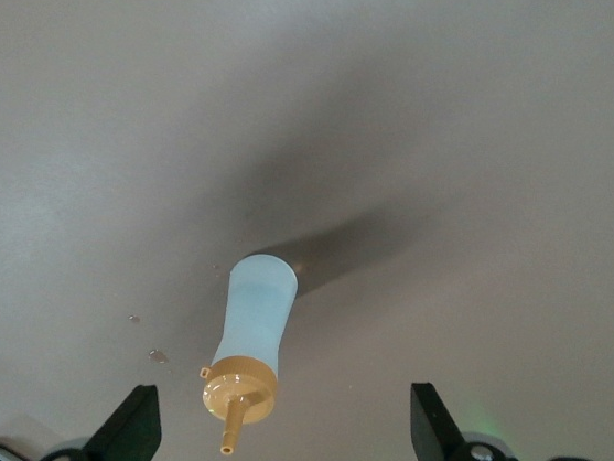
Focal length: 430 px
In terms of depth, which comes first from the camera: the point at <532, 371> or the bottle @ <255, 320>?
the bottle @ <255, 320>
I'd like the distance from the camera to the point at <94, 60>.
around 358 mm
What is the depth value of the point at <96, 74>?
around 363 mm
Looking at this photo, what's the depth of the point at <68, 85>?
around 368 mm
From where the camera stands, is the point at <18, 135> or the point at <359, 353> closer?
the point at <18, 135>
